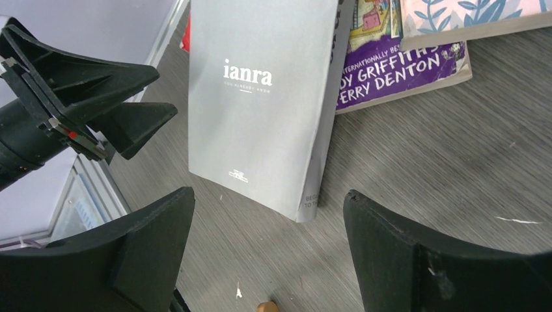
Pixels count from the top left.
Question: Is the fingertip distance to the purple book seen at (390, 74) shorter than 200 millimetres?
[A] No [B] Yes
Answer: [B]

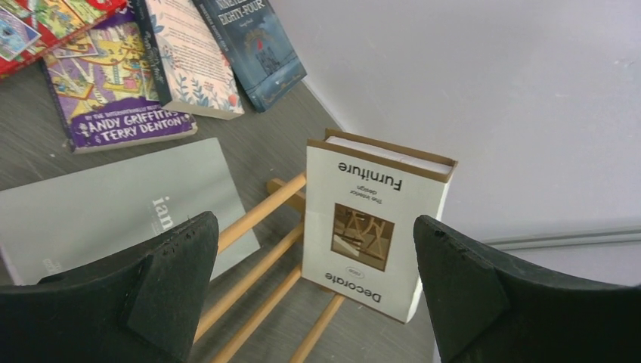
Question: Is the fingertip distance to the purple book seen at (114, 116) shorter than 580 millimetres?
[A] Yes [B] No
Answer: [A]

